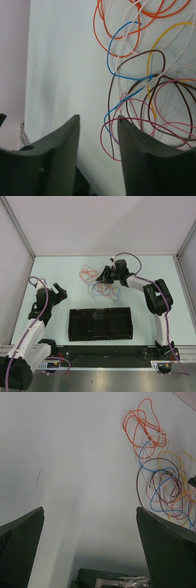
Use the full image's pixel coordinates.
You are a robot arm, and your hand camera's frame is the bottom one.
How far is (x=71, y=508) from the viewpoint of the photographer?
282 millimetres

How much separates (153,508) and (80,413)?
0.262 m

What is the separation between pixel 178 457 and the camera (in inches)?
17.52

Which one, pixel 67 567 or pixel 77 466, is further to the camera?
pixel 77 466

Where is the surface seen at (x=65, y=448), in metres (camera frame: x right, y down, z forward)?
(-0.061, -0.078, 0.294)

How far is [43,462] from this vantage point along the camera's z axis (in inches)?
10.66

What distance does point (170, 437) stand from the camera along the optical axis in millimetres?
443

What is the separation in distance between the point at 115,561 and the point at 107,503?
11.2 cm

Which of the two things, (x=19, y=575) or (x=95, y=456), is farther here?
(x=95, y=456)

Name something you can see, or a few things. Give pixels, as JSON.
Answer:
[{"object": "cables", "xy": [163, 486]}]

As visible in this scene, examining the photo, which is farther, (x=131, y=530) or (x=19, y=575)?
(x=131, y=530)

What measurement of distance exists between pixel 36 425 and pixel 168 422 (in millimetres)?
356

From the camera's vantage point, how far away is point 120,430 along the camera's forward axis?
36.4 cm

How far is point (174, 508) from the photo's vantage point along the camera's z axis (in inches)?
15.91

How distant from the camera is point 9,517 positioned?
0.234m

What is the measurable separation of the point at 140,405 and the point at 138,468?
0.558ft

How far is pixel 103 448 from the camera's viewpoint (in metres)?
0.333

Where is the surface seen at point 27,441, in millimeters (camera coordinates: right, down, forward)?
(-119, -83, 264)
